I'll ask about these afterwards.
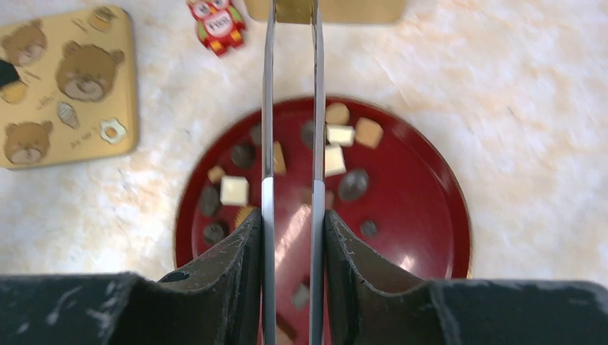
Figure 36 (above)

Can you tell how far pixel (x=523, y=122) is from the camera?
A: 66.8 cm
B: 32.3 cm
B
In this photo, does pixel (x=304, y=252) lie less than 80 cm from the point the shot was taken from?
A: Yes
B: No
A
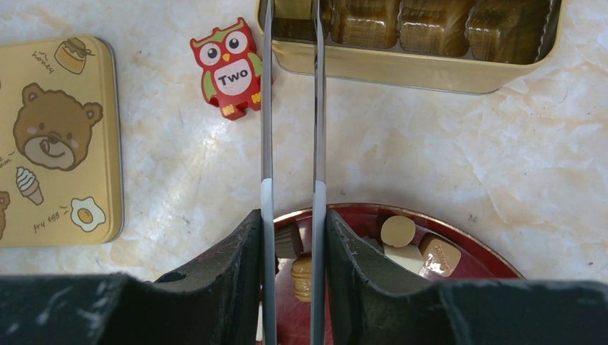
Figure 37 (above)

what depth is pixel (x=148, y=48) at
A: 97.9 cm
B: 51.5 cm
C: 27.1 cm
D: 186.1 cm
C
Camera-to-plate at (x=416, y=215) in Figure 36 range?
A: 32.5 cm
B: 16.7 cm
A
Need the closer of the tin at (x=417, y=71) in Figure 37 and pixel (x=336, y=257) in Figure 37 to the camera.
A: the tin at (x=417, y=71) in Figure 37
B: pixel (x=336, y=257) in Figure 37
B
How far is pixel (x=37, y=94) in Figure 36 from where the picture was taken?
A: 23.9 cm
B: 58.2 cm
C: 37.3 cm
C
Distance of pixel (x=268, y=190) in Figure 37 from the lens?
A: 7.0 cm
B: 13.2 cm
B
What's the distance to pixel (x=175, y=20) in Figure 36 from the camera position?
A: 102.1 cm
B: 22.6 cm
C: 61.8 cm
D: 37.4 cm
D
